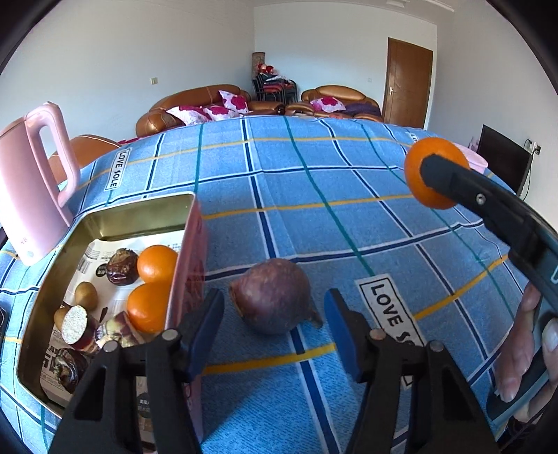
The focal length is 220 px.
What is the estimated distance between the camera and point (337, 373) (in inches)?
4.26

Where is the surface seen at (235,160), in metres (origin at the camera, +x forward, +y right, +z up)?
(0.298, -0.055, 0.115)

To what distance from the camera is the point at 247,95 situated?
2.945m

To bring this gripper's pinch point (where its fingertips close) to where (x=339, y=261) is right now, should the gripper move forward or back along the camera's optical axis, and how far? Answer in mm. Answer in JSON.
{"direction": "forward", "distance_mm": 47}

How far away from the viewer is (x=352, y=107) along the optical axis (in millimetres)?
2691

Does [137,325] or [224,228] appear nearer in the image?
[137,325]

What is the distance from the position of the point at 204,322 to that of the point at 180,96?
2.826 m

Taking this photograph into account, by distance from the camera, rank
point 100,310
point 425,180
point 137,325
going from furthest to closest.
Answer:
point 100,310 > point 137,325 > point 425,180

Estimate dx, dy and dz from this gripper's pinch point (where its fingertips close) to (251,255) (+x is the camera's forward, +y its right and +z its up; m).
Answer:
(0.055, -0.018, 0.021)

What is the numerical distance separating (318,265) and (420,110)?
4466 mm

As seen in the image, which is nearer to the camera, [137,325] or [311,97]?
[137,325]

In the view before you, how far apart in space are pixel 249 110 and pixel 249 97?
0.604 meters

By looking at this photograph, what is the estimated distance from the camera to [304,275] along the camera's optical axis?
0.127 meters

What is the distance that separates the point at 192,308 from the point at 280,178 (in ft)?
0.674

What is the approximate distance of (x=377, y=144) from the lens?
34.4cm

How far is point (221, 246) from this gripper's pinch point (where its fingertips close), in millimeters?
84

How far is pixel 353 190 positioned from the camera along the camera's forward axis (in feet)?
0.869

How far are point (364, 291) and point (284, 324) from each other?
0.248ft

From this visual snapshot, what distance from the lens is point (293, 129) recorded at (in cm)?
34.1

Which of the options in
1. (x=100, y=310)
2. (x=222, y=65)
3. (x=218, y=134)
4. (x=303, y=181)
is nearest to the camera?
(x=100, y=310)

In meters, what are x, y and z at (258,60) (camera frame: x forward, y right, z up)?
(3.099, -0.281, 3.505)

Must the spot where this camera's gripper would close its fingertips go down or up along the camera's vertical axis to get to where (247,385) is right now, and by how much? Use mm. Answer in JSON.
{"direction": "down", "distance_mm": 53}

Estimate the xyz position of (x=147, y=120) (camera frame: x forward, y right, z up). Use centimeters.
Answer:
(172.7, -133.3, 125.6)

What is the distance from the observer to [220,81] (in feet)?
8.739

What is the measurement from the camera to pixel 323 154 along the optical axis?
12.56 inches

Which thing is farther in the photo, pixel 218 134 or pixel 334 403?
pixel 218 134

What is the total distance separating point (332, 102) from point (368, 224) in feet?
10.901
